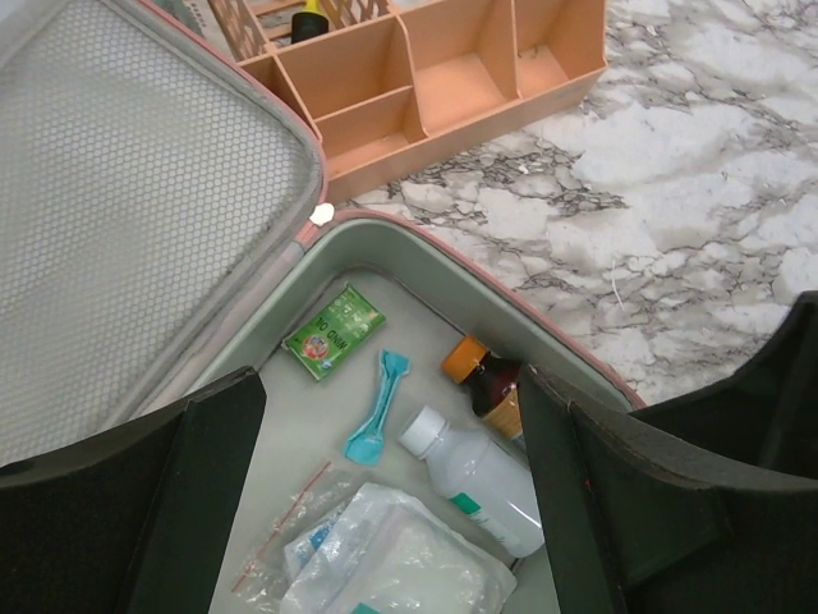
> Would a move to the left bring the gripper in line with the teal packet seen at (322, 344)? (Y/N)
Y.
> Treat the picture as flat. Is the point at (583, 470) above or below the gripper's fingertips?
The point at (583, 470) appears below the gripper's fingertips in the picture.
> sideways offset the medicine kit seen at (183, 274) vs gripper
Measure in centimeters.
My estimate is 10.2 centimeters to the left.
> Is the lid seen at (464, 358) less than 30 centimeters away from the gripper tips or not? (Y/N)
Y.
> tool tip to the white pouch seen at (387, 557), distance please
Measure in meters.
It's 0.164 meters.
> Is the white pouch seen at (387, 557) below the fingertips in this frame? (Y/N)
Y.
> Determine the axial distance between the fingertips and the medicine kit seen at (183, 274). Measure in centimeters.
About 8.7 centimeters, forward only.
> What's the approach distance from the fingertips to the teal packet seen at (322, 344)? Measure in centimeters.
Close to 9.9 centimeters.
